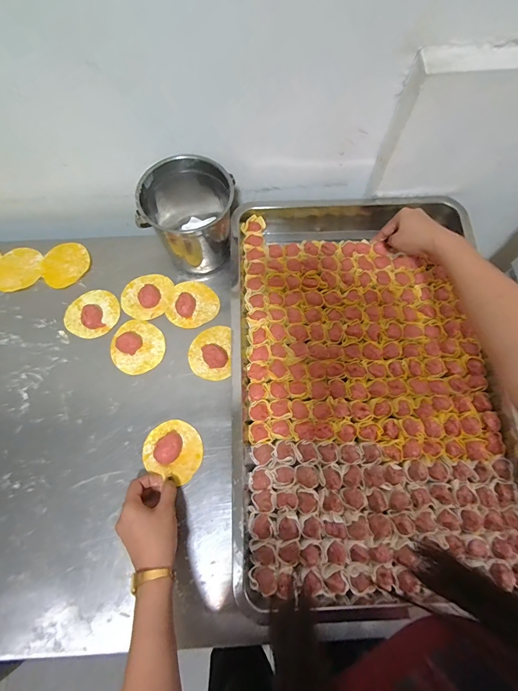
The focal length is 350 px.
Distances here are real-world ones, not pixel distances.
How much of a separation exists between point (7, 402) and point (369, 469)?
516mm

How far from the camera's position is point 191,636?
42.5 centimetres

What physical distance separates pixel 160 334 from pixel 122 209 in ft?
0.80

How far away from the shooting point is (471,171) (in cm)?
53.9

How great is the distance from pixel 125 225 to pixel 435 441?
60.9 centimetres

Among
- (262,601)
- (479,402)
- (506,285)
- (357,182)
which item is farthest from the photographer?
(357,182)

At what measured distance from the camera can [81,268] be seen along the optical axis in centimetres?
58.8

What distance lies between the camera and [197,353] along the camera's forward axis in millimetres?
542

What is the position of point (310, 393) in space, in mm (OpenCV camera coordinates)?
(73, 68, 498)

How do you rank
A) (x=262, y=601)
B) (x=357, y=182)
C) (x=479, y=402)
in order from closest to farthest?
(x=262, y=601) < (x=479, y=402) < (x=357, y=182)

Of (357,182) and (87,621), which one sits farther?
(357,182)

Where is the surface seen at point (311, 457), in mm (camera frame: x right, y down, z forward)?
(69, 147, 462)

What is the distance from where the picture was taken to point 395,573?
1.393 ft

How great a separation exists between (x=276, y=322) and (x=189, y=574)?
35.6 cm

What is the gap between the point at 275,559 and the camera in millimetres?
428

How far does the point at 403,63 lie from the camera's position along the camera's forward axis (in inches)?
16.79

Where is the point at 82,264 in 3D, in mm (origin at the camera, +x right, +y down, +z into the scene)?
(-297, -136, 590)

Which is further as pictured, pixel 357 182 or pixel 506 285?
pixel 357 182

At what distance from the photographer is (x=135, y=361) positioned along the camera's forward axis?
0.54 m

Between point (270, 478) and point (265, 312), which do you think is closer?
point (270, 478)

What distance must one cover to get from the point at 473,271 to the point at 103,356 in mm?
511

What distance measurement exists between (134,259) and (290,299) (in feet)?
0.91

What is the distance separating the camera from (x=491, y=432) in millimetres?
470
